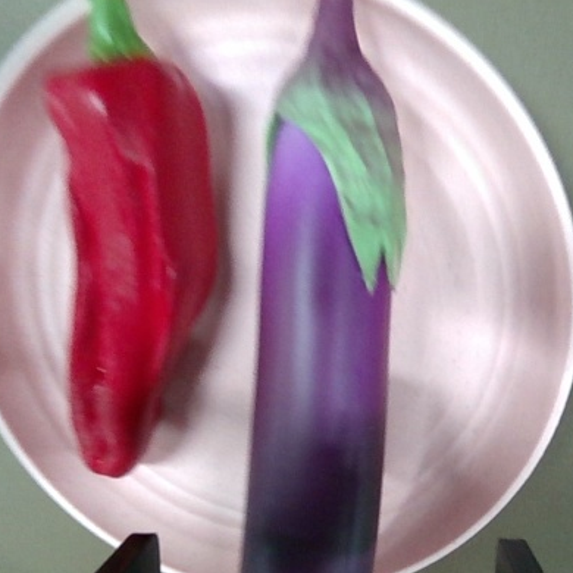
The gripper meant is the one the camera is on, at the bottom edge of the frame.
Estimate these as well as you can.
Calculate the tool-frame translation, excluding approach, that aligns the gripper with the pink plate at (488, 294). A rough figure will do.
The gripper should go 5 cm right and 8 cm up.
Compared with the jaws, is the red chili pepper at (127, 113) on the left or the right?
Looks like left.
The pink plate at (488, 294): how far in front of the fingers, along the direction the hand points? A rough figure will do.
The pink plate at (488, 294): 2 cm.
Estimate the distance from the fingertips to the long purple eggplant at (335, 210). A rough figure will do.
Distance is 10 cm.
